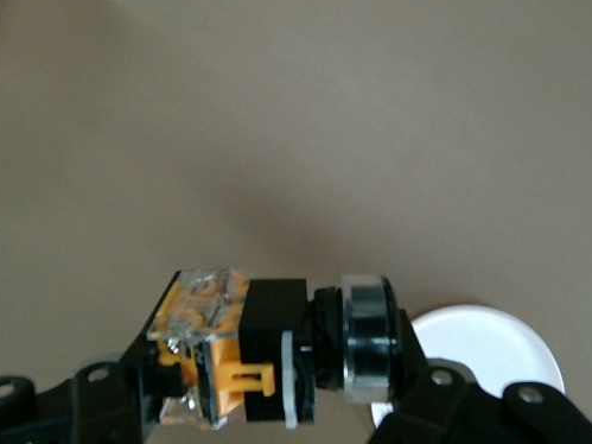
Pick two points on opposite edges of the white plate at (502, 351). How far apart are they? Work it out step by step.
Physical size ≈ 15.1 cm
Edge pixels: (430, 313), (564, 391)
Apparent size = √((564 − 430)² + (391 − 313)²) = 155 px
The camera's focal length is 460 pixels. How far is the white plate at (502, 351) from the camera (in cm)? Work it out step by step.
Distance = focal length × physical size / apparent size = 460 × 15.1 / 155 = 44.8 cm
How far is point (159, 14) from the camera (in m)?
0.461
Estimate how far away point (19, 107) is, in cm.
46.9
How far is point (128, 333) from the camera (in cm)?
47.0
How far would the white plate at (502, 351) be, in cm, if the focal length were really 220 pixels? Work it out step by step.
Distance = focal length × physical size / apparent size = 220 × 15.1 / 155 = 21.4 cm
